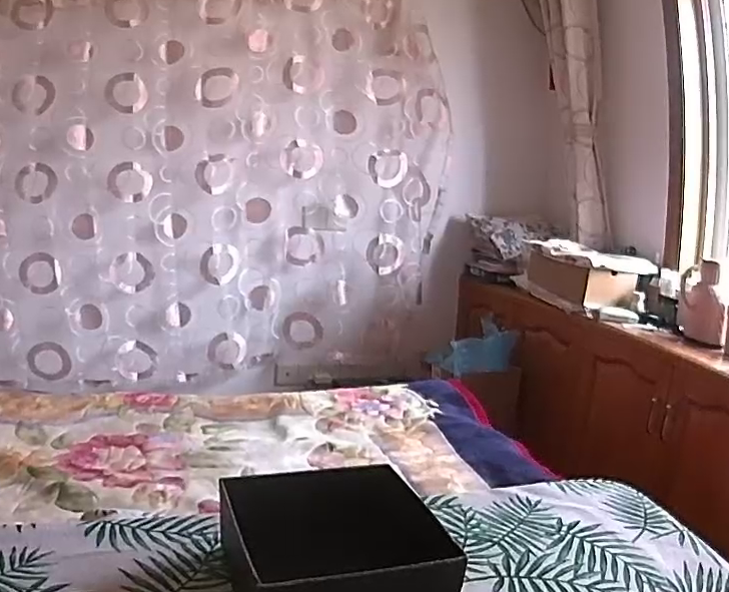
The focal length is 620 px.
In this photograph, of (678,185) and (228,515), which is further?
(678,185)

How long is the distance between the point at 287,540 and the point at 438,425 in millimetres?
1085

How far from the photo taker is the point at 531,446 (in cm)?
202.0

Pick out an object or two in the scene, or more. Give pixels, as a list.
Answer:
- square black box (337, 562)

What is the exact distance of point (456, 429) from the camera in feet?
4.724

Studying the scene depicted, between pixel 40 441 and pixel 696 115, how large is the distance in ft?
7.423

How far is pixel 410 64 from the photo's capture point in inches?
90.53

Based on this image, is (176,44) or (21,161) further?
(176,44)

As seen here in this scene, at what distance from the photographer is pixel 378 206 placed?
2330 mm

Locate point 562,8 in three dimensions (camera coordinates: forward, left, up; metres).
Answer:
(2.147, -0.806, 1.148)

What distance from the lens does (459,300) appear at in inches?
98.68

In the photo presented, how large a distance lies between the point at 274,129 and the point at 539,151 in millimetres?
1116

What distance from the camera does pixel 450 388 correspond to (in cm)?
171.7

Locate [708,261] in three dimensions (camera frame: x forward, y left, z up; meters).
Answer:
(1.632, -1.022, 0.161)

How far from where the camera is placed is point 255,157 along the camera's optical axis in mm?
2156

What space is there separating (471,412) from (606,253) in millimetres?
849

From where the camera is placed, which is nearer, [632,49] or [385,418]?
[385,418]

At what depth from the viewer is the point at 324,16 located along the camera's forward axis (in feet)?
7.093
